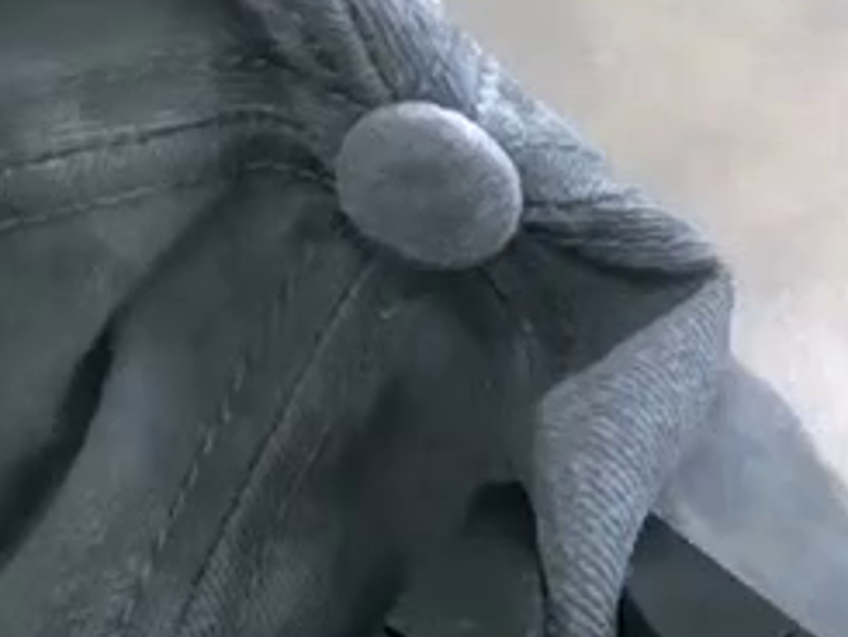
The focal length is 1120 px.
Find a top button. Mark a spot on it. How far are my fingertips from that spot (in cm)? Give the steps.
Where the fingertips would meet: at (568, 526), depth ≈ 10.9 cm
Top button: at (427, 181), depth ≈ 10.0 cm
Ahead = object depth - fingertip depth = 10.0 - 10.9 = -0.9 cm
Right of the fingertips ≈ -1.3 cm
Down from the fingertips ≈ -3.2 cm
Straight-line distance = √(ahead² + right² + down²) = √((-0.9)² + (-1.3)² + (-3.2)²) = 3.6 cm
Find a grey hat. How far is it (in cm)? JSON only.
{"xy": [29, 271], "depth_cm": 10.0}
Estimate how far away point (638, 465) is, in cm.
9.1
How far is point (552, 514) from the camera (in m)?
0.09
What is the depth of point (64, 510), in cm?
10.1
